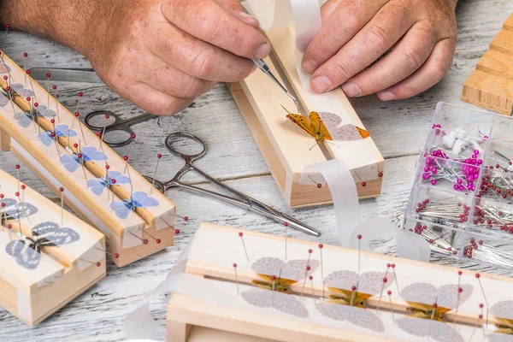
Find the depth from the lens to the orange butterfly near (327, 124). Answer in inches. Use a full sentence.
The range from the camera to the orange butterfly near (327, 124) is 32.2 inches.

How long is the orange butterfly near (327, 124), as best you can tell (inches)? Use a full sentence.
The estimated length of the orange butterfly near (327, 124) is 2.4 inches.

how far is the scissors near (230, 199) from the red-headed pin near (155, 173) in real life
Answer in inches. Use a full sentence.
The distance of the red-headed pin near (155, 173) from the scissors near (230, 199) is about 2.4 inches.

